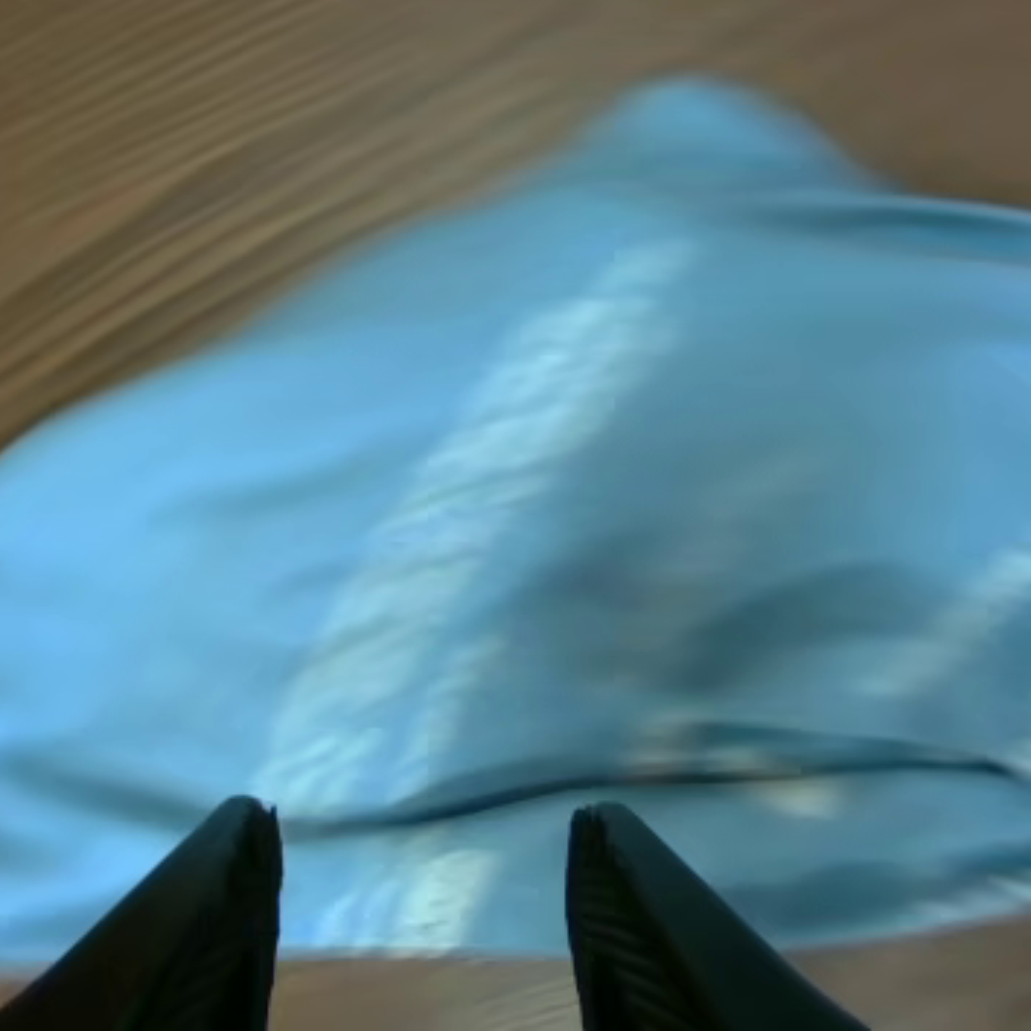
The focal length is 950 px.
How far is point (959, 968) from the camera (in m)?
0.246
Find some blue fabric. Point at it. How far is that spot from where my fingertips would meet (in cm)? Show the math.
Where the fingertips would meet: pixel (417, 850), depth ≈ 9.5 cm
Blue fabric: pixel (761, 496), depth ≈ 24.6 cm
Forward = object depth - fingertip depth = 24.6 - 9.5 = 15.1 cm
Right of the fingertips ≈ 8.9 cm
Down from the fingertips ≈ -3.7 cm
Total distance = sqrt(forward^2 + right^2 + down^2) = sqrt(15.1^2 + 8.9^2 + (-3.7)^2) = 17.9 cm
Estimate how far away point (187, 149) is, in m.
0.266
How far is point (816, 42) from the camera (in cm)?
23.5
